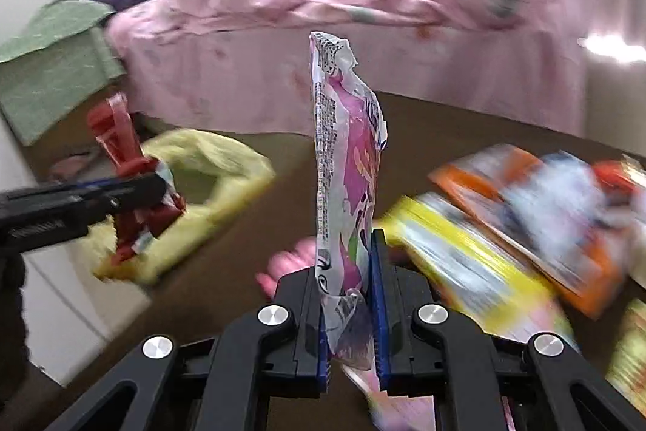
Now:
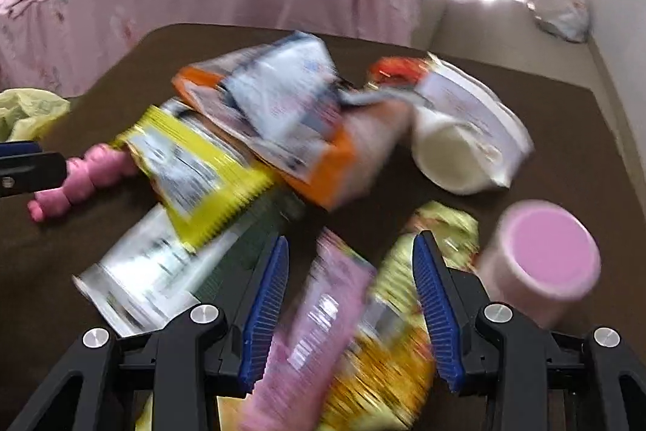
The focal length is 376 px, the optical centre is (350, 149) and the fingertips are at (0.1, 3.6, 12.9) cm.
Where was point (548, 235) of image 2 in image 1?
out of view
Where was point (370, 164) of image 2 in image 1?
[618, 278]
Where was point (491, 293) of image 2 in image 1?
out of view
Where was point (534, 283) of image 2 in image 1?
out of view
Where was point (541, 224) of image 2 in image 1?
out of view
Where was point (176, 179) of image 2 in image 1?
[466, 285]
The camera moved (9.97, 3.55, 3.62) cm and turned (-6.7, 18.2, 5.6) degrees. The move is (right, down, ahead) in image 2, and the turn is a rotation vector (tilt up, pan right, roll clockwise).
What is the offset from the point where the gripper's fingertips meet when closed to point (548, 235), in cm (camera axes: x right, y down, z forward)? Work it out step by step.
Match in image 1: out of view, so can't triangulate
Depth by eye ≈ 14.4 cm
Right of the camera ≈ 8.6 cm
Down from the camera ≈ 3.7 cm
From the fingertips = (right, down, depth) − fingertips = (8.6, 3.7, 14.4) − (0.1, 3.6, 12.9) = (8.5, 0.1, 1.5) cm
Would closing now pinch that exact spot? no
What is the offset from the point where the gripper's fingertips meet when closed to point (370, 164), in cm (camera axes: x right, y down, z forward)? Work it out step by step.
Match in image 1: (618, 278)
Lens distortion: too large to triangulate
Depth by eye ≈ 20.9 cm
Right of the camera = (x − centre x) × depth / focal length = (370 − 350) × 20.9 / 376 = 1.1 cm
Down from the camera = (y − centre y) × depth / focal length = (164 − 149) × 20.9 / 376 = 0.8 cm
From the fingertips = (right, down, depth) − fingertips = (1.1, 0.8, 20.9) − (0.1, 3.6, 12.9) = (1.0, -2.8, 8.0) cm
Would closing now pinch that exact spot? no
